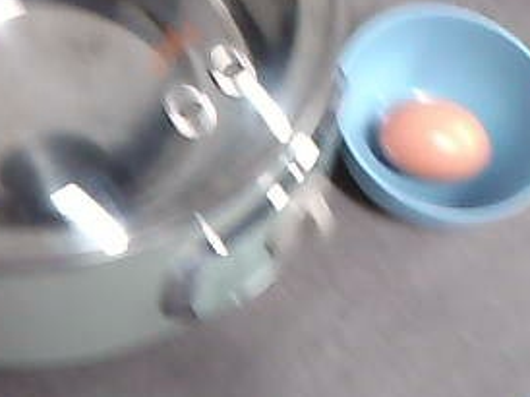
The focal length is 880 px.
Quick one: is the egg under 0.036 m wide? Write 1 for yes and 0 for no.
0

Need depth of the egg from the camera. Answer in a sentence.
The range from the camera to the egg is 0.452 m.

